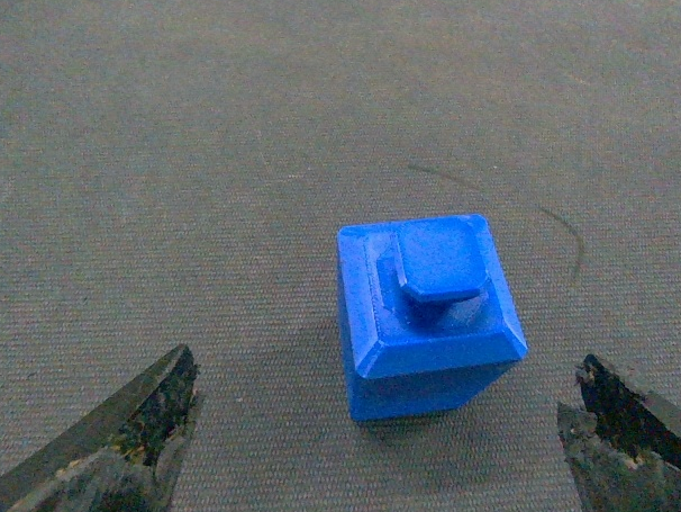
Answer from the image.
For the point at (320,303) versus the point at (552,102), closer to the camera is the point at (320,303).
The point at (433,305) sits eleven centimetres from the camera.
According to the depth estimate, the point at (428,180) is twenty-four centimetres from the camera.
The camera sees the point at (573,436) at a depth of nine centimetres.
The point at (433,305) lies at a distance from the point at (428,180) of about fifteen centimetres.
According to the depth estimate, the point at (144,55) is thirty centimetres from the camera.
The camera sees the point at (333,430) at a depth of seventeen centimetres.
